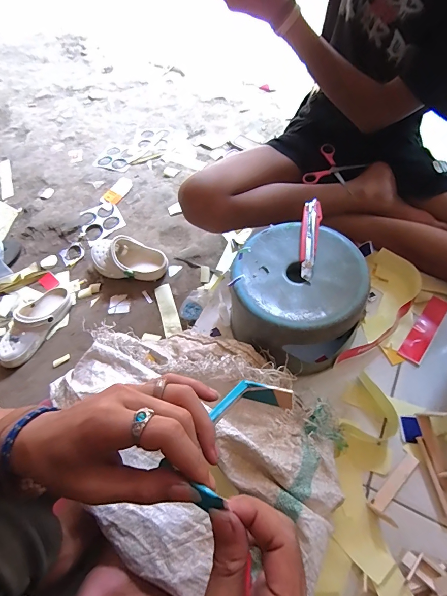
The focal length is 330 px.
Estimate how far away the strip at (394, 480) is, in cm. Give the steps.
Edges: (414, 456), (374, 511)
True size: about 10.6 cm
Apparent size = sqrt((414 - 374)^2 + (511 - 456)^2) = 68 px
Depth = focal length * true size / apparent size = 330 * 10.6 / 68 = 51.4 cm
